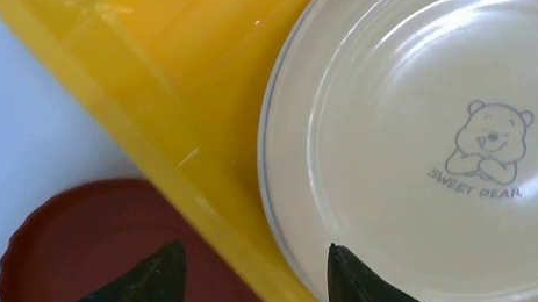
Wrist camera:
the small dark red round plate at <91, 232> L/R of the gripper - left
gripper tip distance to the bright yellow shallow plastic bin at <160, 18> - 138 millimetres
jaw tips to the small dark red round plate at <91, 232> forward along the approach axis - 71 millimetres
hand lateral shift for the little bear drawing at <490, 142> - right 107 millimetres
range to the little bear drawing at <490, 142> - 213 millimetres
